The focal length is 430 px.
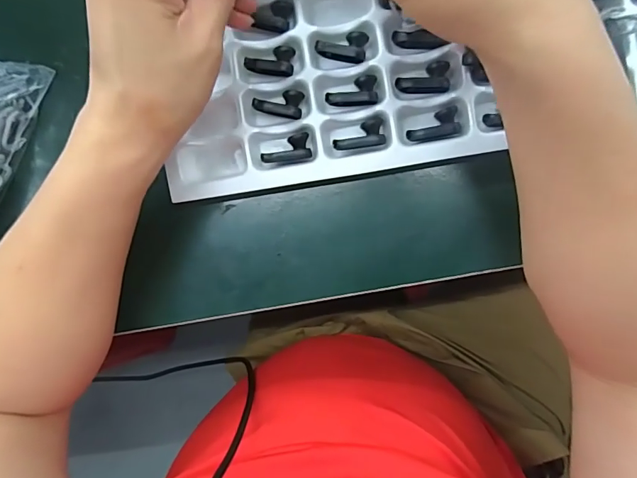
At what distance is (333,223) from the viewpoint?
31.8cm

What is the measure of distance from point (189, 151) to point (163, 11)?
113 millimetres

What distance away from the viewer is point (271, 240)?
0.316 m

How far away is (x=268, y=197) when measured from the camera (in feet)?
1.051

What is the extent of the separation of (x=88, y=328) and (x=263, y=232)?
134mm

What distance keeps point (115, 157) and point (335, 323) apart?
350 millimetres

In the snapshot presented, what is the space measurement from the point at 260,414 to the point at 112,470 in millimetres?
929

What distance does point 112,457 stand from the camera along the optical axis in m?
1.049

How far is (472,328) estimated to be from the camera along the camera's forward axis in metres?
0.495

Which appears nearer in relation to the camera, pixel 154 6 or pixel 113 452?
pixel 154 6

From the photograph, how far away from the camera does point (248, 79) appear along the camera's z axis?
31.2 cm

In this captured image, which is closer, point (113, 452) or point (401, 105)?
point (401, 105)

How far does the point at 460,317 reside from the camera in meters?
0.510

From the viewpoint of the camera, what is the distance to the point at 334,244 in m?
0.319

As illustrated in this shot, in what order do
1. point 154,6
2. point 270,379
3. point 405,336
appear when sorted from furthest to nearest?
point 405,336, point 270,379, point 154,6

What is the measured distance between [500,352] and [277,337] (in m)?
0.251

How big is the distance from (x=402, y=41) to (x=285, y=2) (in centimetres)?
8.6

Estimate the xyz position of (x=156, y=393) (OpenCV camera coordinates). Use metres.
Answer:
(-0.414, 0.396, 1.106)

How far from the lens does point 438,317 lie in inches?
20.51

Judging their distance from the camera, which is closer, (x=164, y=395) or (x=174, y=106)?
(x=174, y=106)

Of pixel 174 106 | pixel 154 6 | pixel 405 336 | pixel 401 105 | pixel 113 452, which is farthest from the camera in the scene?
pixel 113 452

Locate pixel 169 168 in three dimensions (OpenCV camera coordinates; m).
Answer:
(-0.106, -0.050, 0.308)

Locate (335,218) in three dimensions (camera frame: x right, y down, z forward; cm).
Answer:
(1.2, -1.5, 31.8)
